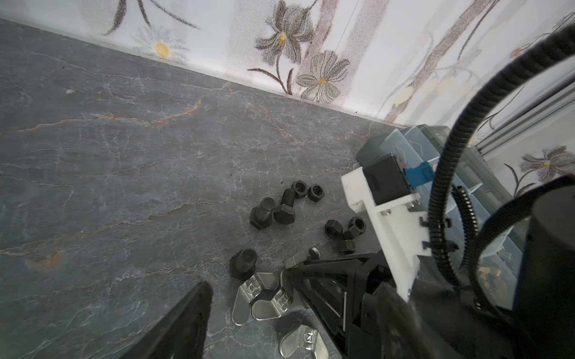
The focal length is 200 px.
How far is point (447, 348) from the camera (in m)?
0.060
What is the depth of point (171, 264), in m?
0.186
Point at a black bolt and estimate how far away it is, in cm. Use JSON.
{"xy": [284, 213], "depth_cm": 23.1}
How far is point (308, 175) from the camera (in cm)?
30.2
